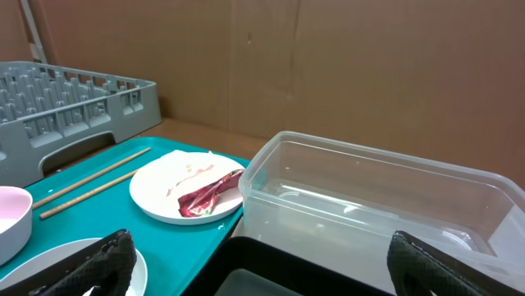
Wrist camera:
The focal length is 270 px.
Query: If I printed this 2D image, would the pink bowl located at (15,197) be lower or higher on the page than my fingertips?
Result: Higher.
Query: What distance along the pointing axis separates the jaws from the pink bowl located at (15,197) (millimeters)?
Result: 185 millimeters.
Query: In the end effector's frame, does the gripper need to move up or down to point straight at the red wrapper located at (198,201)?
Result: Down.
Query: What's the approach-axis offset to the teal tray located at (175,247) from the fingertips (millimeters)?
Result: 171 millimeters.
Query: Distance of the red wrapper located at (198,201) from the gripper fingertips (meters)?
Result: 0.294 meters.
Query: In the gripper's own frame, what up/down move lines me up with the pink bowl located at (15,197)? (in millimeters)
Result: Down by 113 millimeters.
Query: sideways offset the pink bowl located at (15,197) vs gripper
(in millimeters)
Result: Left by 291 millimeters.
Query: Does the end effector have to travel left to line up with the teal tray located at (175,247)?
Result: Yes.
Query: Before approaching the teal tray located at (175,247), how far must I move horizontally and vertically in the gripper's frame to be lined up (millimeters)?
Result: Left by 104 millimeters, down by 174 millimeters.
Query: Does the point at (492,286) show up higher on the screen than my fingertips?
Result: No.
